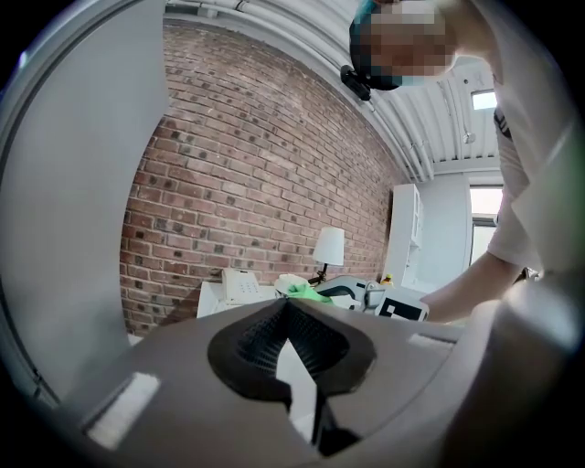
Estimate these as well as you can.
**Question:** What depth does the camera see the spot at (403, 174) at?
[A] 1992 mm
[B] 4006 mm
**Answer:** A

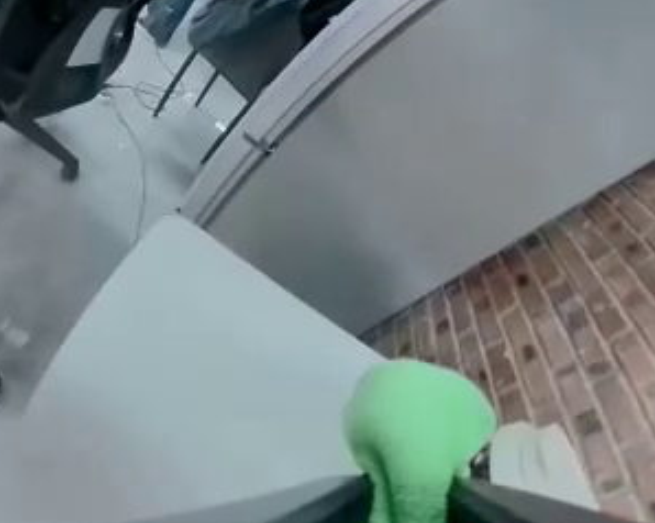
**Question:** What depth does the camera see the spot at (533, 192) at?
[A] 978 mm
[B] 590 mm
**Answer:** B

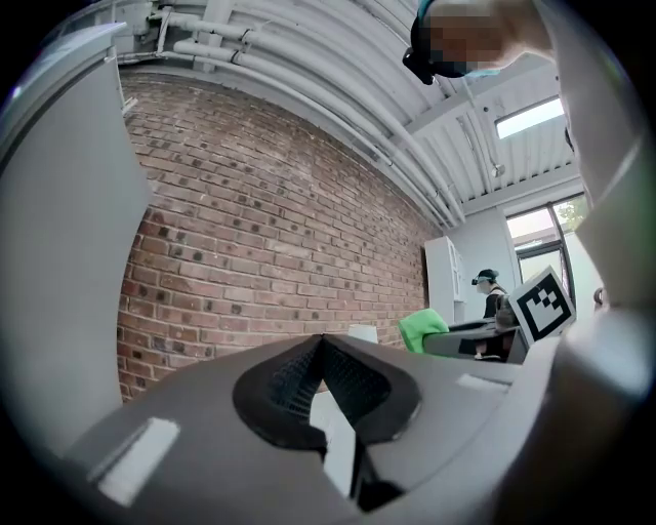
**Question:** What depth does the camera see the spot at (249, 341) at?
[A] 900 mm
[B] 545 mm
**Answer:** B

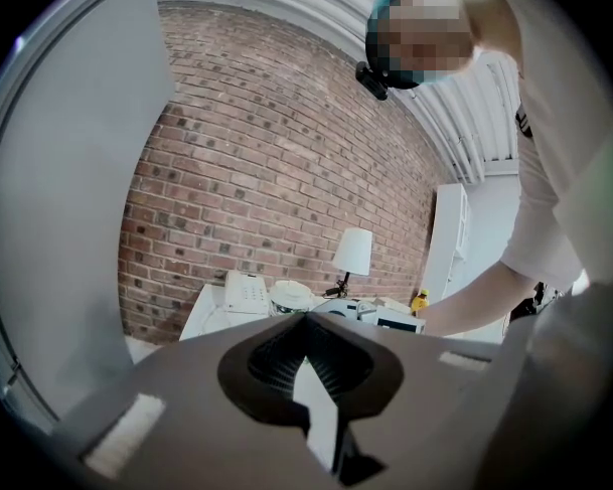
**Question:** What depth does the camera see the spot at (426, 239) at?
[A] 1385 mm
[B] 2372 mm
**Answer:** A

